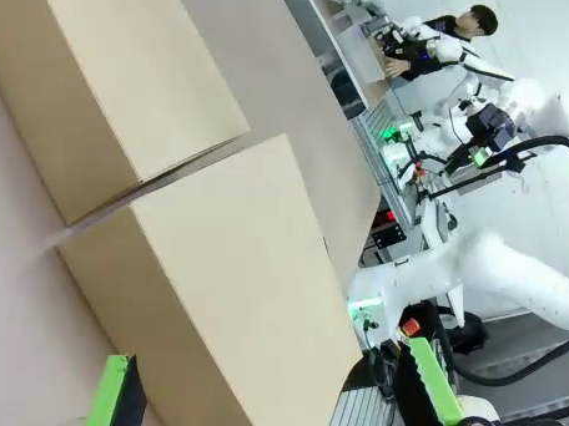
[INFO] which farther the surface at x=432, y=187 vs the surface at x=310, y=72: The surface at x=432, y=187
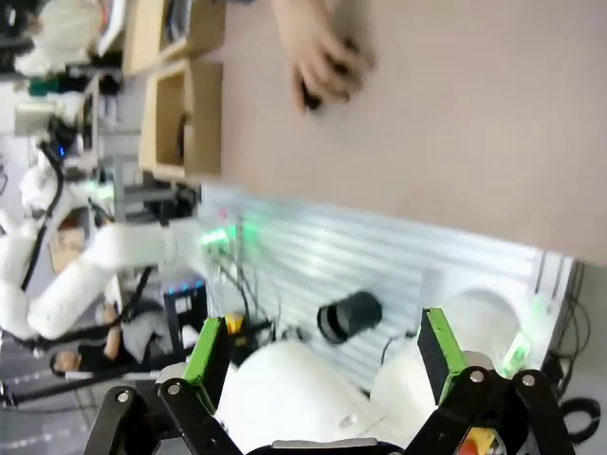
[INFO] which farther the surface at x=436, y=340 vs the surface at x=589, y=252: The surface at x=589, y=252
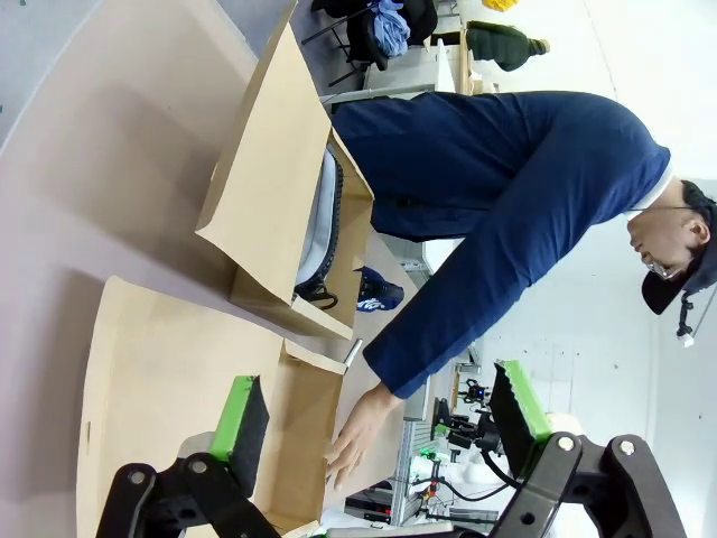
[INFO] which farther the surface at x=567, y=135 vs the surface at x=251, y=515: The surface at x=567, y=135
